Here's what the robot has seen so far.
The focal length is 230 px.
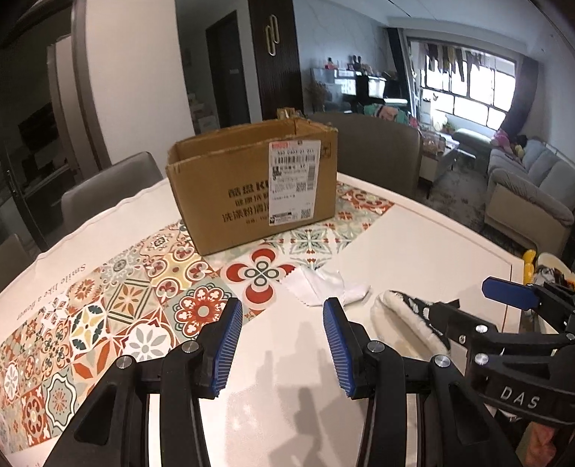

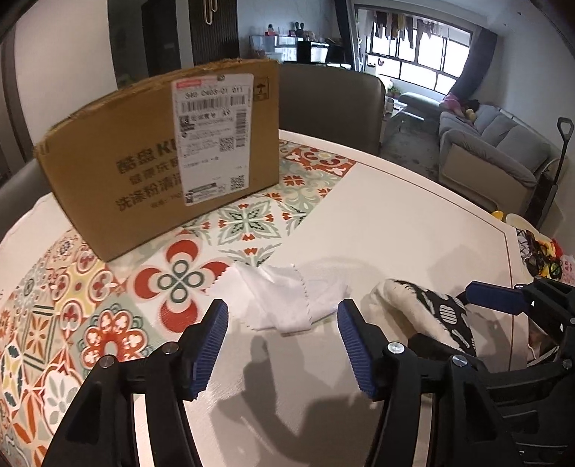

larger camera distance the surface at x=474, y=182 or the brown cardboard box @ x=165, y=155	the surface at x=474, y=182
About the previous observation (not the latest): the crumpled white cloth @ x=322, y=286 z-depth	27cm
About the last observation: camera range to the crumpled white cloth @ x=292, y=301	16cm
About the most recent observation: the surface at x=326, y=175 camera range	30cm
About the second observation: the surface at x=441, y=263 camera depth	19cm
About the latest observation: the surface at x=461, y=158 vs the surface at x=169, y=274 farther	the surface at x=461, y=158
